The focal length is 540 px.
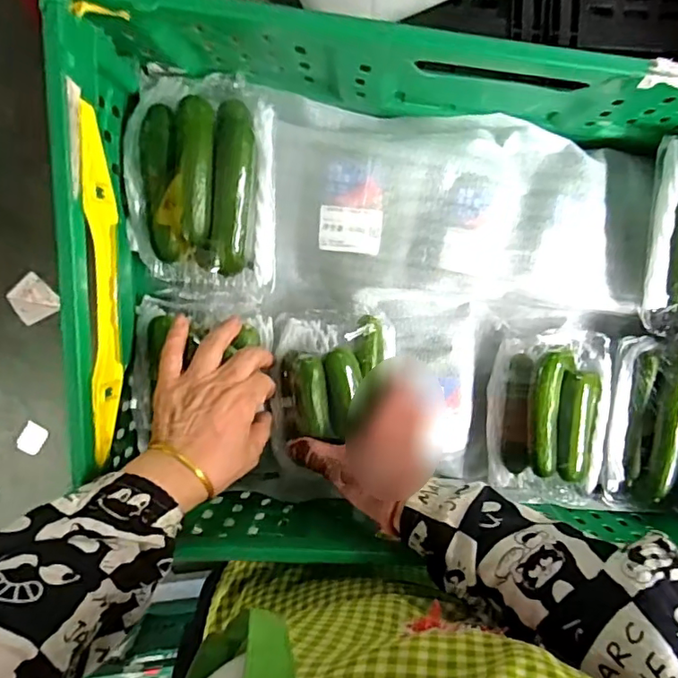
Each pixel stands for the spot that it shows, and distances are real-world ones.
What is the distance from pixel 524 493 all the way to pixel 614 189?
13.45 inches

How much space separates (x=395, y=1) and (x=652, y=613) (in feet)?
1.662

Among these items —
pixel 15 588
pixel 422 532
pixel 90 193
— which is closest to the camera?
pixel 15 588

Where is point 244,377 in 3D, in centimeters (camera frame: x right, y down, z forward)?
(-7.5, 3.5, 46.6)

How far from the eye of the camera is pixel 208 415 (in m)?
0.448

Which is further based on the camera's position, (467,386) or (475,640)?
(467,386)

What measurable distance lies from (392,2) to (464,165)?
14.2 cm

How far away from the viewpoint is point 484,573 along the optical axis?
0.344m

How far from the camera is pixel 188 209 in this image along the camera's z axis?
0.478 metres

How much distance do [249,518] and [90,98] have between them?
1.165ft

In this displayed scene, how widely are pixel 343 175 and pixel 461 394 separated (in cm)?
24.3

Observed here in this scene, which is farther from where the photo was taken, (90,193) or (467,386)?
(467,386)

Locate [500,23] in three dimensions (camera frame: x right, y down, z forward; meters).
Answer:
(0.157, -0.295, 0.539)

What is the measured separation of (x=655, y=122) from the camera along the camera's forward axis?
494mm

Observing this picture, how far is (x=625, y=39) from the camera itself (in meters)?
0.544

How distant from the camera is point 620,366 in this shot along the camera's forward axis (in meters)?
0.528

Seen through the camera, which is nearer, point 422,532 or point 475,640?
point 475,640

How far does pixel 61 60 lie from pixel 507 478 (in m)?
0.490

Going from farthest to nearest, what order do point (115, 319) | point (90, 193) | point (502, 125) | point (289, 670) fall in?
1. point (502, 125)
2. point (115, 319)
3. point (90, 193)
4. point (289, 670)

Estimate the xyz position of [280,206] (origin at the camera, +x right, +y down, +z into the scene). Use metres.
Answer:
(-0.053, -0.127, 0.574)

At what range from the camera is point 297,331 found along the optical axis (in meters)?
0.530

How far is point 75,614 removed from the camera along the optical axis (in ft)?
1.116

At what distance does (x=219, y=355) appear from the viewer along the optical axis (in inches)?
18.75
